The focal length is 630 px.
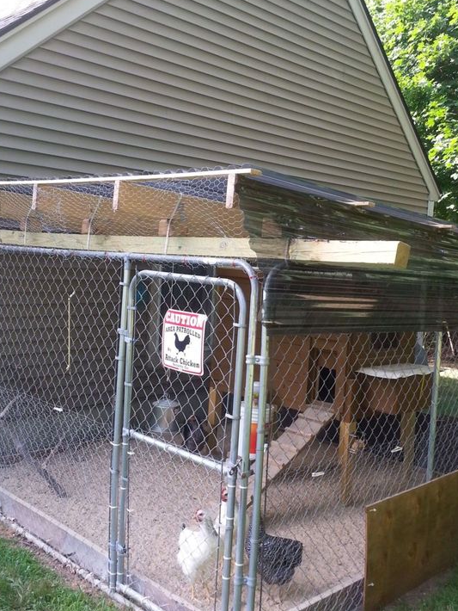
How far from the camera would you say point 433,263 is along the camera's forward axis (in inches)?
159

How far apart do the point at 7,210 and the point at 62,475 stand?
229cm

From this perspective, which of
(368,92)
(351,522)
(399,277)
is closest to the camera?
(399,277)

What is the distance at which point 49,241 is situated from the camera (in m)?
4.55

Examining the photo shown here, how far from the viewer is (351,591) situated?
3.63 m

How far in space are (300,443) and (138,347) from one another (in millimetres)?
2692

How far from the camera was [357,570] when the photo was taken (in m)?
4.00

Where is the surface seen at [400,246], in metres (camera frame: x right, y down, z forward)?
(0.70, -0.24, 2.57)

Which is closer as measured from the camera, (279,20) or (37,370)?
(37,370)

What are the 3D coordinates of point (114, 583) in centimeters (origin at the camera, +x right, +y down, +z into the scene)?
(-66, 160, 366)

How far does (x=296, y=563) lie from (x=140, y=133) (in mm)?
4600

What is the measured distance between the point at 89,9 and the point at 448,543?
5.44 m

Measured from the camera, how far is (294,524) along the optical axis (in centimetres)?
468

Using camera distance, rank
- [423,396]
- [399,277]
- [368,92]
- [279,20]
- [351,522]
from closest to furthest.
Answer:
[399,277]
[351,522]
[423,396]
[279,20]
[368,92]

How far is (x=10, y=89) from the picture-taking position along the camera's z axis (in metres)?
5.46

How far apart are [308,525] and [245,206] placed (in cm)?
284

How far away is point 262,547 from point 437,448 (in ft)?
10.7

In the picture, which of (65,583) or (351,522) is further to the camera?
(351,522)

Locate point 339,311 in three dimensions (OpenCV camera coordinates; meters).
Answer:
(0.56, 0.03, 3.20)

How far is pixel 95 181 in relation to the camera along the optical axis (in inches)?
125

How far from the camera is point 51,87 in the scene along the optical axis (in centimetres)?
579

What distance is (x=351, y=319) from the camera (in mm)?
3296

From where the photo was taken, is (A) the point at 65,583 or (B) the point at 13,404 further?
(B) the point at 13,404
